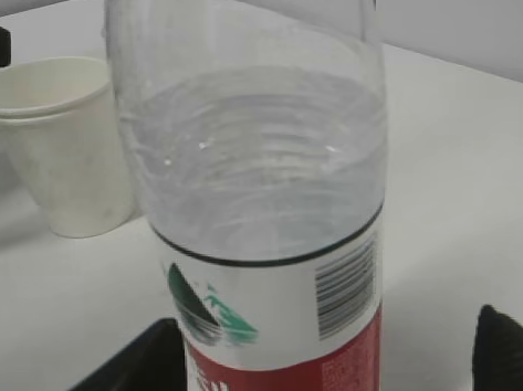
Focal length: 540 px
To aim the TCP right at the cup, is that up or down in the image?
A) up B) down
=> A) up
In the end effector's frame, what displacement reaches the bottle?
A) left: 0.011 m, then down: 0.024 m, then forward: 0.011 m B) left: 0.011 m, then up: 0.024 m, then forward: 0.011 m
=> B) left: 0.011 m, then up: 0.024 m, then forward: 0.011 m
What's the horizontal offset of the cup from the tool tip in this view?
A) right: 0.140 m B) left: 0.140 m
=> B) left: 0.140 m
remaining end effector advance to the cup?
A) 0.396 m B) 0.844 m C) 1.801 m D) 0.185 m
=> D) 0.185 m
